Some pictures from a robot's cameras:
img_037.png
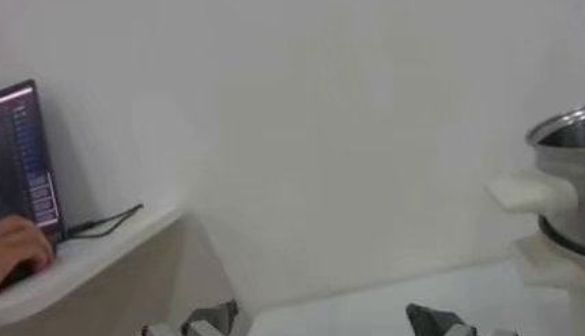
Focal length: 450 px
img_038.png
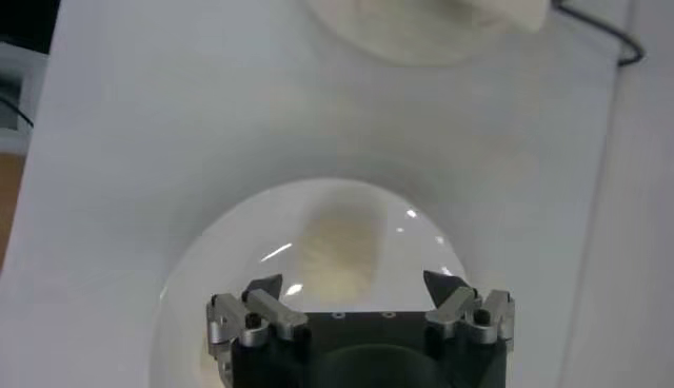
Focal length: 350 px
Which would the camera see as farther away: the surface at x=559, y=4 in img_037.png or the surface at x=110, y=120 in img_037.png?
That's the surface at x=110, y=120 in img_037.png.
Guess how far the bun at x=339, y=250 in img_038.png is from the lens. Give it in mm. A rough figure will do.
338 millimeters or so.
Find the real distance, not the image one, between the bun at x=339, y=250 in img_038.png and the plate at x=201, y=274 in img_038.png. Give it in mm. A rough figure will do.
Roughly 126 millimeters in a straight line.
